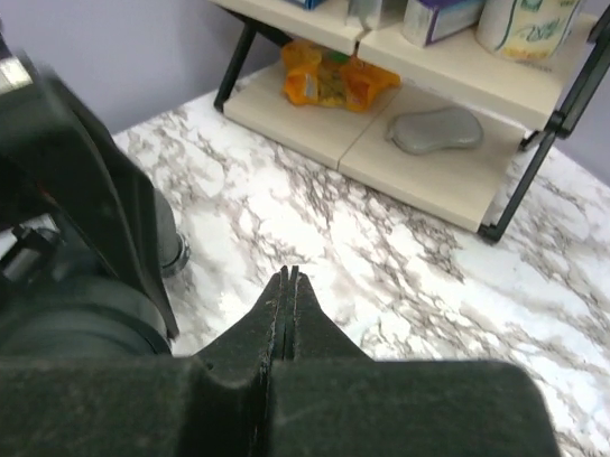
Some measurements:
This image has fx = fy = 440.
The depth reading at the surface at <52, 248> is 18.6 inches.
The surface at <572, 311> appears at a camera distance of 22.9 inches.
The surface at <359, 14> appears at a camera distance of 20.6 inches.
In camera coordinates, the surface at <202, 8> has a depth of 28.4 inches.
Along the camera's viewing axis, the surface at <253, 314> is 4.2 inches out.
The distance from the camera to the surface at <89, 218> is 6.1 inches.
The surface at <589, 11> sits 23.7 inches from the camera.
